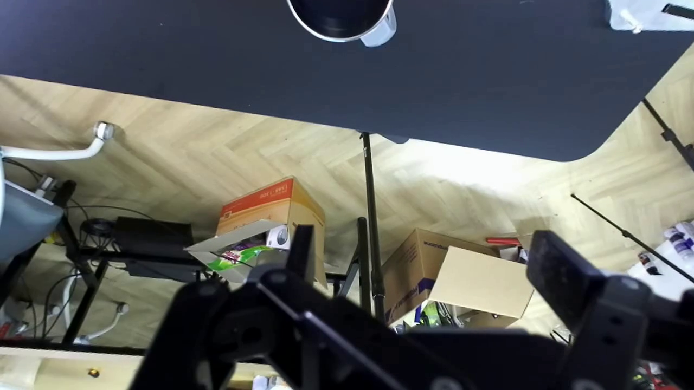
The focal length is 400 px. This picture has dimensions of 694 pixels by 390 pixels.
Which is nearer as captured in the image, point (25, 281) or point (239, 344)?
point (239, 344)

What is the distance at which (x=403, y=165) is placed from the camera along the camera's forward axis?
69.22 inches

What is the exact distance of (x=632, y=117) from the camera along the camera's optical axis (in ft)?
5.22

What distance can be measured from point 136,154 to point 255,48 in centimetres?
133.0

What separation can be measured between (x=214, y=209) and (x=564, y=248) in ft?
6.43

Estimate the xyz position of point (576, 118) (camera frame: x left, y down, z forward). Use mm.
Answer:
(-392, -136, 685)

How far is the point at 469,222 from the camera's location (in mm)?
2071

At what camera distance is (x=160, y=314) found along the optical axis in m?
2.71

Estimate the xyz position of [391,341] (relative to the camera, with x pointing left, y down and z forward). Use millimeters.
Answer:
(-9, 30, 83)

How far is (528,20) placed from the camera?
22.05 inches

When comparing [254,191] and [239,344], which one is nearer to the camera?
[239,344]

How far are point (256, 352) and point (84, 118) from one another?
1773 millimetres

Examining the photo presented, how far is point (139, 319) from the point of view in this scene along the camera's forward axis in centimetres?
274.6

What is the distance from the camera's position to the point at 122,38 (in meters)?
0.57

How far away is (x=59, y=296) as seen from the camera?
226.6cm

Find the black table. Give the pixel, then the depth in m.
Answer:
(460,98), 0.652 m

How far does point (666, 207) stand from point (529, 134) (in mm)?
1819

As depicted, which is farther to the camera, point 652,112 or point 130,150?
point 130,150
